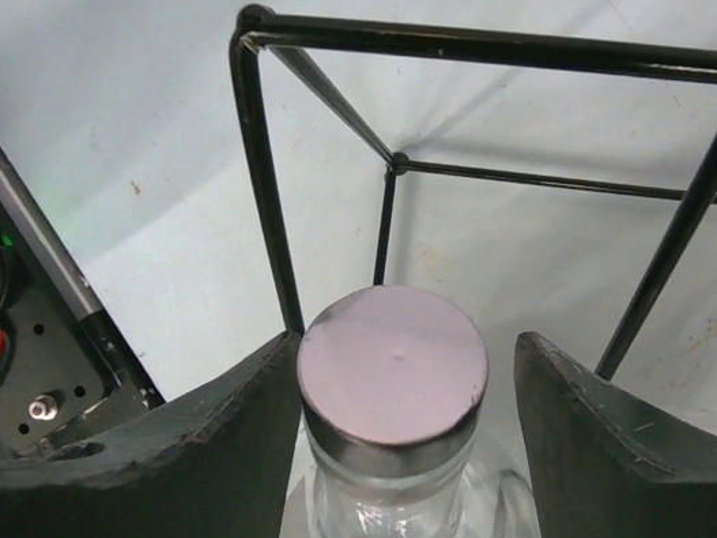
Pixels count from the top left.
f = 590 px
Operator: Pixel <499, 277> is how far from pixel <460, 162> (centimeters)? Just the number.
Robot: 6.2
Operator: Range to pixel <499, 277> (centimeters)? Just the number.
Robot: 29.6
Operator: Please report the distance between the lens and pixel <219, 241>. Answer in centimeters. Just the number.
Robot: 31.9
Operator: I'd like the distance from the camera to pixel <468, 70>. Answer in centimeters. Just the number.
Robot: 29.0
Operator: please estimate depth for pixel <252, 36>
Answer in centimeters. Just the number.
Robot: 9.5
